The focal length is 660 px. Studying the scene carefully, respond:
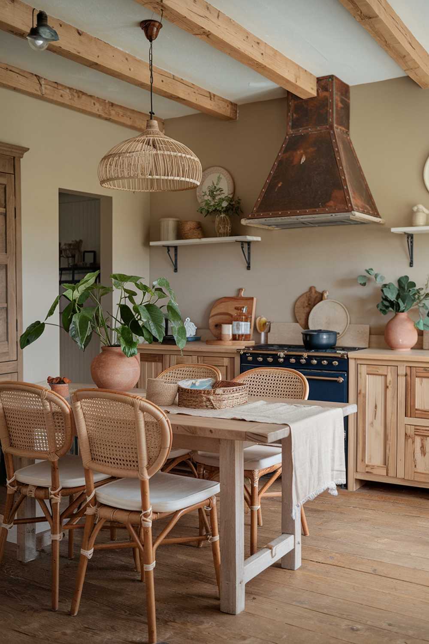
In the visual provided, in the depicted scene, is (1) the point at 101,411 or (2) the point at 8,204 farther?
(2) the point at 8,204

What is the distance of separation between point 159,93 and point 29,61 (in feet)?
3.03

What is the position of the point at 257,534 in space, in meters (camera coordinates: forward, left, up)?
(3.39, -0.22, -1.10)

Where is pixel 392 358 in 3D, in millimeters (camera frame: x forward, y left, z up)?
(4297, -1165, -238)

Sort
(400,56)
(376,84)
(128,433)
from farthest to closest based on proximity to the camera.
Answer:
(376,84)
(400,56)
(128,433)

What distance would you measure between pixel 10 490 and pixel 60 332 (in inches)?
149

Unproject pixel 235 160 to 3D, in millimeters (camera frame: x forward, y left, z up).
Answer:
(5578, -177, 1374)

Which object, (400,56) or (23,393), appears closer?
(23,393)

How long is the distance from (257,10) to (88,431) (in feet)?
8.27

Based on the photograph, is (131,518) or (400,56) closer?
(131,518)

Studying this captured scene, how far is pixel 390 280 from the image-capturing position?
4.89 metres

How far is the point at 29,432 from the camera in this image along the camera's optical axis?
2896 millimetres

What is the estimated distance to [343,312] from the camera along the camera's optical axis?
5074mm

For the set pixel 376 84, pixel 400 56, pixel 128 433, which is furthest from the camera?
pixel 376 84

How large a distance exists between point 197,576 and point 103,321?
128cm

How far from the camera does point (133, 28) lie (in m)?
3.95

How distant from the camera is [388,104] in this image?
191 inches

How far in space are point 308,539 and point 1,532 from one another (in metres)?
1.59

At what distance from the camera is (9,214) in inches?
182

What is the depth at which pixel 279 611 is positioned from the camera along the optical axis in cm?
270

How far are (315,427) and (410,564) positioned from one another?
960 mm

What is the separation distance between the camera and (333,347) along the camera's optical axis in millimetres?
4832

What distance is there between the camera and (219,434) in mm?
2549
